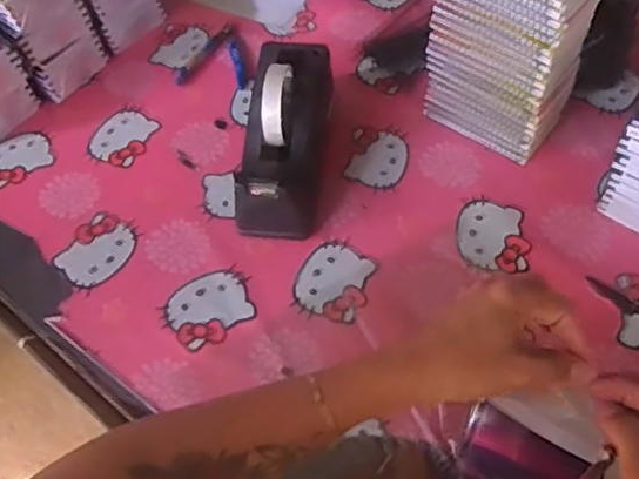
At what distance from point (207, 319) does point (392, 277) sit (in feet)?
0.612

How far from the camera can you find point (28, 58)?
2.574 ft

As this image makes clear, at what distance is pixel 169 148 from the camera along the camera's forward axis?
0.789m

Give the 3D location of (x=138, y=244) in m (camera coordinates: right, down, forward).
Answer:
(-0.192, 0.003, 0.722)

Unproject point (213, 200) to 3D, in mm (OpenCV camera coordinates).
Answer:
(-116, -46, 740)

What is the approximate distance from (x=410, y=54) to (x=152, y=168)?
34.5 cm

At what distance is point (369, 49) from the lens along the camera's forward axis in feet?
2.743

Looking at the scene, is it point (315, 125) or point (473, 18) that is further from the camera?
point (315, 125)

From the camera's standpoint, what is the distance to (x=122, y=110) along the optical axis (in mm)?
823

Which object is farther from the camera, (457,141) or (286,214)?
(457,141)

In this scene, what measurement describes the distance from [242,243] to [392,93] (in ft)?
0.883

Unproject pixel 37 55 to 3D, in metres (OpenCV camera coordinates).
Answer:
(-0.336, -0.221, 0.790)

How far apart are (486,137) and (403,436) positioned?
1.087 feet

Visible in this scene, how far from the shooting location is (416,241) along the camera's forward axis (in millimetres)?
693

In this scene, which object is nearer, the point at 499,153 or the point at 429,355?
the point at 429,355

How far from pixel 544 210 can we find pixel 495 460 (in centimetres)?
26.3

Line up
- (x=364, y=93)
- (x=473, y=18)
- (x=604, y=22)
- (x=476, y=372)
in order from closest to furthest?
1. (x=476, y=372)
2. (x=473, y=18)
3. (x=604, y=22)
4. (x=364, y=93)

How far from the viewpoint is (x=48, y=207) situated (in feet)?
2.491

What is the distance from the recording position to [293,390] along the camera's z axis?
42.4cm

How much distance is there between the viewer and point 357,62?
82.7cm

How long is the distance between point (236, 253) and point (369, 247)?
0.137m

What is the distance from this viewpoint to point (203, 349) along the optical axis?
0.650 meters

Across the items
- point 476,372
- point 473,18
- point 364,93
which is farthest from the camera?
point 364,93
